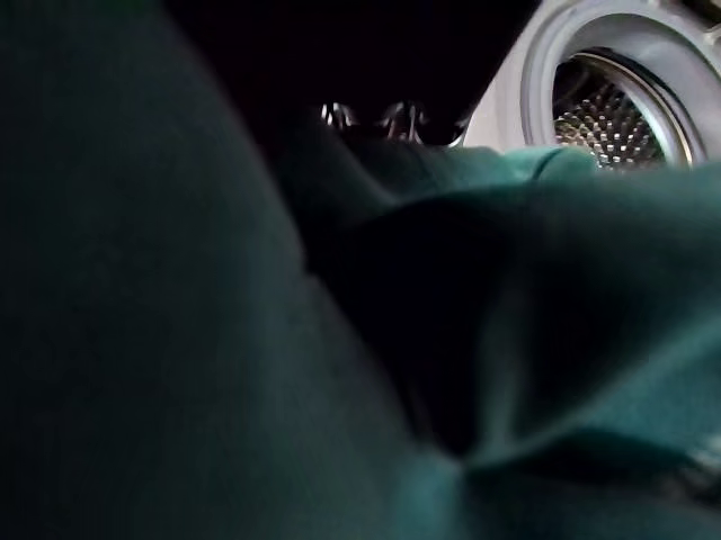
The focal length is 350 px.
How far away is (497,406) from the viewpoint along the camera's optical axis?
2.78 inches

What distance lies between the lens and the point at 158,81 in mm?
62

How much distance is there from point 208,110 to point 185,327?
41 millimetres

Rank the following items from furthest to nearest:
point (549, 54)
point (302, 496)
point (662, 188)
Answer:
point (549, 54), point (662, 188), point (302, 496)

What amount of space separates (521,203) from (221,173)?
6.0 cm

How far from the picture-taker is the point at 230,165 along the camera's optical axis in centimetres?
6.5

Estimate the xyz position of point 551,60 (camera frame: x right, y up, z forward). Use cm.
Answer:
(23.4, 27.1, 41.6)

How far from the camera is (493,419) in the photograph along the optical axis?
2.77 inches

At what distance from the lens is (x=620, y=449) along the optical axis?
73 mm

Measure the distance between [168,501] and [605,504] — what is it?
2.86 inches

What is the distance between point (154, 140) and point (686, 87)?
75.2cm

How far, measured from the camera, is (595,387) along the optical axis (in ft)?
0.225

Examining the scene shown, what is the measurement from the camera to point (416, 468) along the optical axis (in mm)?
65

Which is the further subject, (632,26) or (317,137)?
(632,26)

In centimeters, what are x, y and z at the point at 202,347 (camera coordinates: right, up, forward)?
(-2.3, -0.9, 5.5)

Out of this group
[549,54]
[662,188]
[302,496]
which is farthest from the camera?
[549,54]

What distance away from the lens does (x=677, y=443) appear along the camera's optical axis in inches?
2.85

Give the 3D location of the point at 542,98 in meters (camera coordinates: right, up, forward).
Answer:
(0.221, 0.224, 0.412)

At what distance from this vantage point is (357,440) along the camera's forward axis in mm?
62

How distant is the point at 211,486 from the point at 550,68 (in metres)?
0.532

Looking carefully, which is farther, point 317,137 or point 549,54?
point 549,54

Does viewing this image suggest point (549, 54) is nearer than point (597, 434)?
No

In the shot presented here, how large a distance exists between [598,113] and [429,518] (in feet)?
2.262
